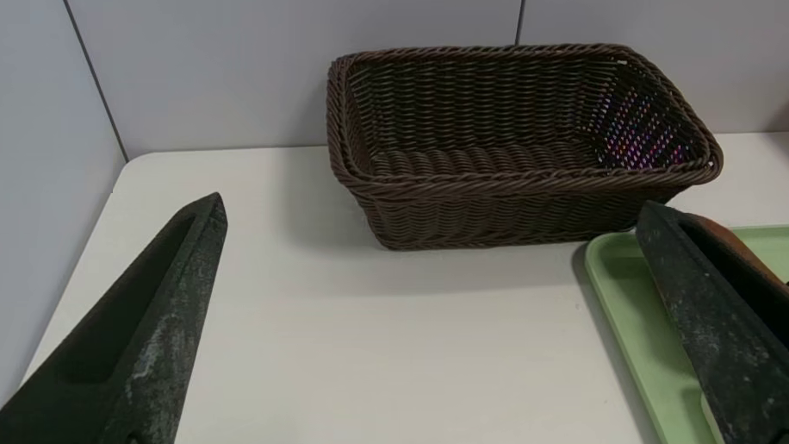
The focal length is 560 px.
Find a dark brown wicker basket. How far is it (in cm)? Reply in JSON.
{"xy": [518, 142], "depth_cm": 58.0}
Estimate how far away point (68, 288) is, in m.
0.455
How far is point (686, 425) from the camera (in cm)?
35.8
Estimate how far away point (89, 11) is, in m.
0.486
